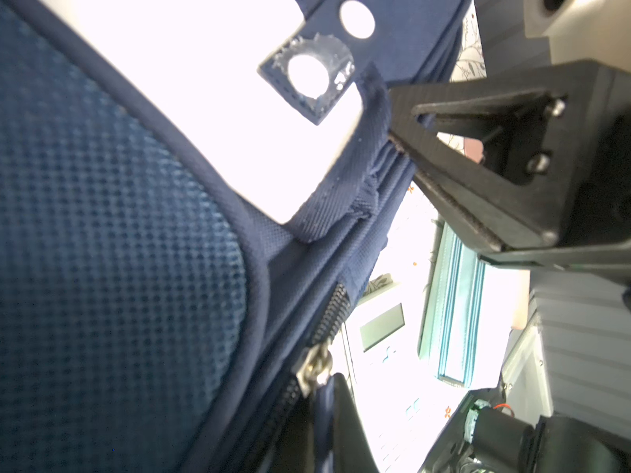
**Please report the distance between the lens and the spot at pixel (137, 53). Measure in centimetres. Number only.**
5.8

**How far does the camera sit from the spot at pixel (264, 132)? Measure in centimetres. Number only.**
7.7

**camera to the spot at pixel (414, 249) distance pls
Measure in centimetres. Number only.**
30.0

